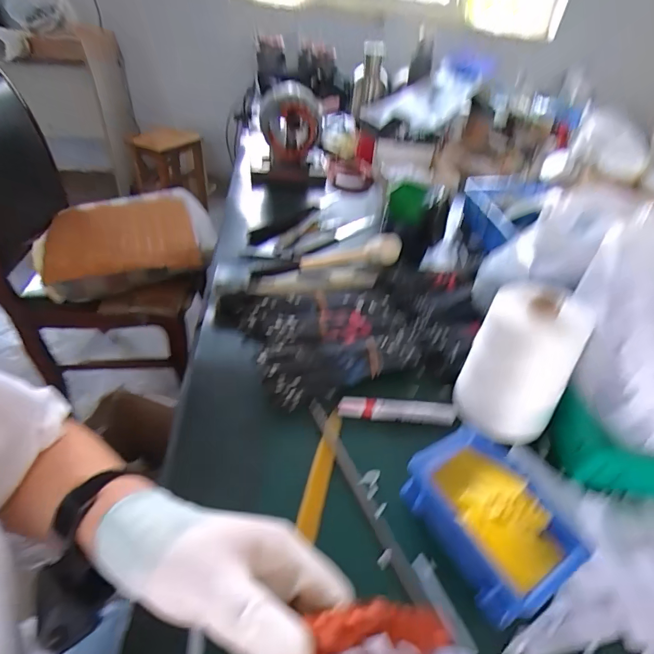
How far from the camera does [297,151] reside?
3.358 feet

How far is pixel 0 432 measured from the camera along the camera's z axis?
0.980 ft

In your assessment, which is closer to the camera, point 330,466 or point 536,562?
point 536,562

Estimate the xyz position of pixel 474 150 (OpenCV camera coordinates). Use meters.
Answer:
(0.467, -0.559, 1.276)

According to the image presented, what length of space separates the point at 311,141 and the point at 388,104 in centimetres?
47.7

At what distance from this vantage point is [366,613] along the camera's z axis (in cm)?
19.6

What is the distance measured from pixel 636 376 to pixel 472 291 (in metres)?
0.30

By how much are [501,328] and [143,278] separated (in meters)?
0.91

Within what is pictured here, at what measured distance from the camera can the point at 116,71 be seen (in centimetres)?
229.1

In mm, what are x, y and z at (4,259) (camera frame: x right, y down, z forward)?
(-823, -172, 1028)

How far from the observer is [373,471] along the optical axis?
43.2cm

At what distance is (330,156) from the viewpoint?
47.02 inches

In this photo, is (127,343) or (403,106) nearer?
(403,106)

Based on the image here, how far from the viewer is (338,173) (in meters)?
1.09

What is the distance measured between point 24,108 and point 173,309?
816mm

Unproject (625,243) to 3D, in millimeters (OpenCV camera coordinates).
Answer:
(314, -88, 424)

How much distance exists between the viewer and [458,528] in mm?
378

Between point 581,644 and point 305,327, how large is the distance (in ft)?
1.43

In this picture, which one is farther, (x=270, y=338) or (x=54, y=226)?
(x=54, y=226)

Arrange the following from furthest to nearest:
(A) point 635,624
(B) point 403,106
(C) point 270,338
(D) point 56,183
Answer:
(D) point 56,183 → (B) point 403,106 → (C) point 270,338 → (A) point 635,624

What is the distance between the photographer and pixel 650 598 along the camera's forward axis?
366 mm

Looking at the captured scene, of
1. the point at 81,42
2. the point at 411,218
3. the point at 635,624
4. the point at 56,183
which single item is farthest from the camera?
the point at 81,42

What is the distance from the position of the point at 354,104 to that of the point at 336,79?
1.683ft
